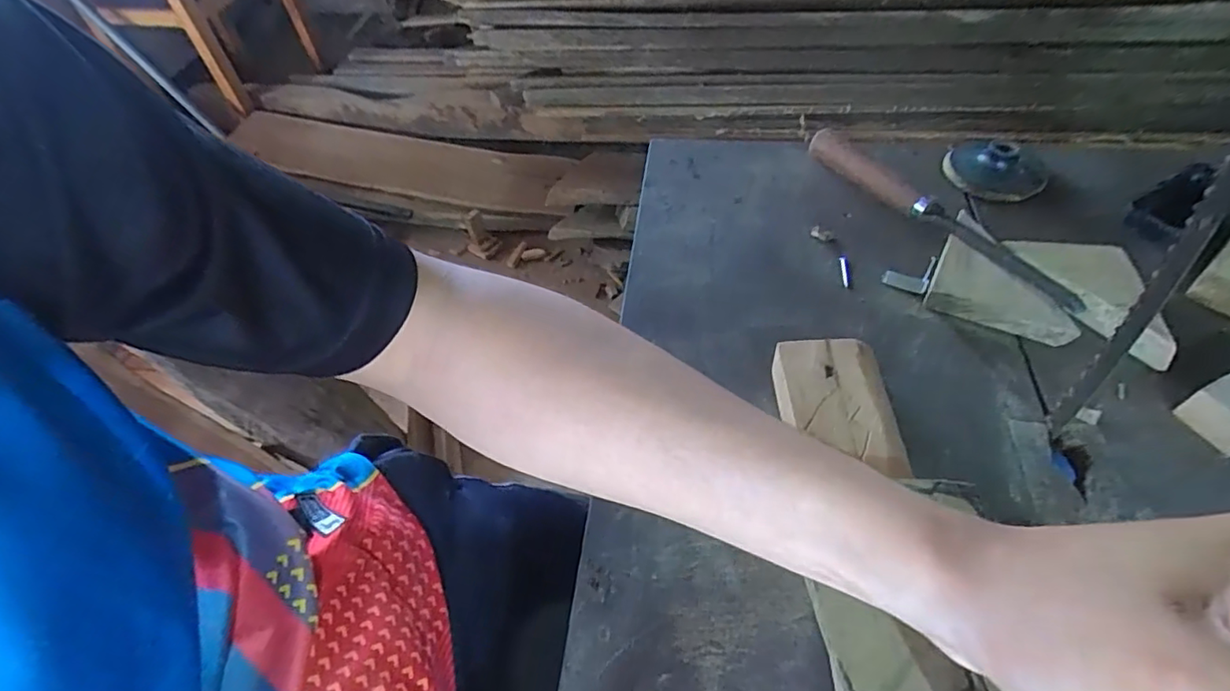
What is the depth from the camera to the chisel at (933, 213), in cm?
52.6
